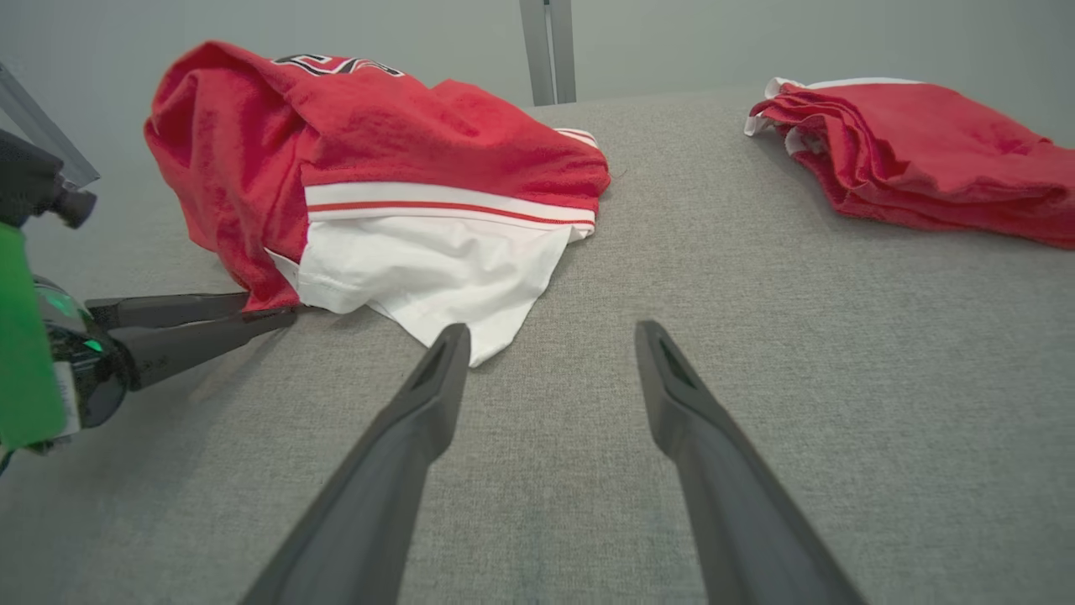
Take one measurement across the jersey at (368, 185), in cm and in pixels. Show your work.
True span ~ 14.0 cm
Opposite edges: (338, 313), (397, 69)
Span in the image = sqrt((397 - 338)**2 + (313 - 69)**2) = 251 px
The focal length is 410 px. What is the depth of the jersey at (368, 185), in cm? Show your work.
Distance = focal length * true span / span in the image = 410 * 14.0 / 251 = 22.9 cm
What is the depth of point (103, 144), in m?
0.814
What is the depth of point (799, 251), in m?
0.228
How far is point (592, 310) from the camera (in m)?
0.217
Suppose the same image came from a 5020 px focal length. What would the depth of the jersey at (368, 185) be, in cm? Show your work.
Distance = focal length * true span / span in the image = 5020 * 14.0 / 251 = 280.0 cm
